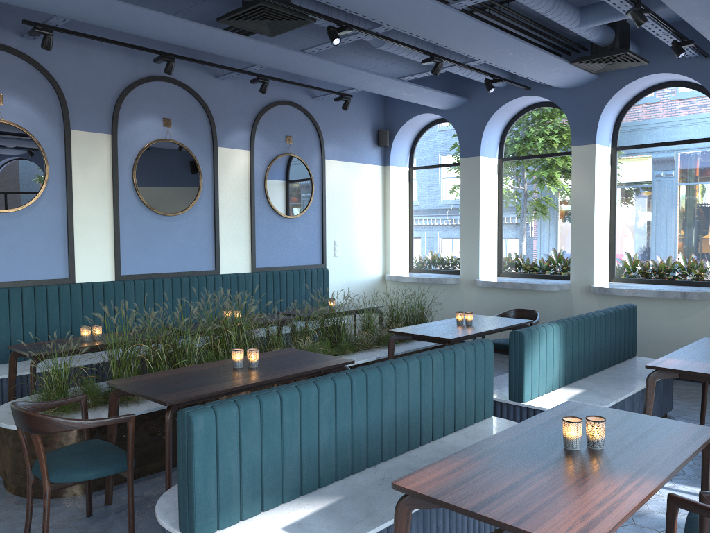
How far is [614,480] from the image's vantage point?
217cm

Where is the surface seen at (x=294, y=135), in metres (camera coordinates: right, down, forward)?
(-0.81, -1.75, 8.24)

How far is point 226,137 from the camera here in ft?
24.5

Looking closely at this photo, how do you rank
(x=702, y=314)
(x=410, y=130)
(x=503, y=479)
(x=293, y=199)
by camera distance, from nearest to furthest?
(x=503, y=479) < (x=702, y=314) < (x=293, y=199) < (x=410, y=130)

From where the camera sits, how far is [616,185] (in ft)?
25.1

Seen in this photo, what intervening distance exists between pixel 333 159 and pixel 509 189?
8.30 ft

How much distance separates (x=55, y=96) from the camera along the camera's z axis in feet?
19.7

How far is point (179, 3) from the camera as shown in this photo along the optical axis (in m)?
6.04

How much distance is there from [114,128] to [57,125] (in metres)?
0.57

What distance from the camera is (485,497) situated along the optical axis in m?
2.04

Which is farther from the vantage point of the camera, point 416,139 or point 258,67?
point 416,139

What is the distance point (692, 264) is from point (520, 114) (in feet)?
9.77

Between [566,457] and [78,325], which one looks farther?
[78,325]

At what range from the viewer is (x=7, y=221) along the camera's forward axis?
573cm

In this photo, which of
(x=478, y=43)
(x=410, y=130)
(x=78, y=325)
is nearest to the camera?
(x=478, y=43)

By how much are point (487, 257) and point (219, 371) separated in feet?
18.0

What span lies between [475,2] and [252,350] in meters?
3.30

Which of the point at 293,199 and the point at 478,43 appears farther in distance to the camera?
the point at 293,199

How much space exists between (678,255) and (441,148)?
3731 mm

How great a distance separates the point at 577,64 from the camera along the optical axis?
261 inches

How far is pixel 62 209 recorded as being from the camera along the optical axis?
20.0 feet

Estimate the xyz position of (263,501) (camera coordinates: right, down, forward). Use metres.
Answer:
(-0.39, 1.00, 2.61)

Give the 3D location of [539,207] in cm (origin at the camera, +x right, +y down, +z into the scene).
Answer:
(251, -81, 838)
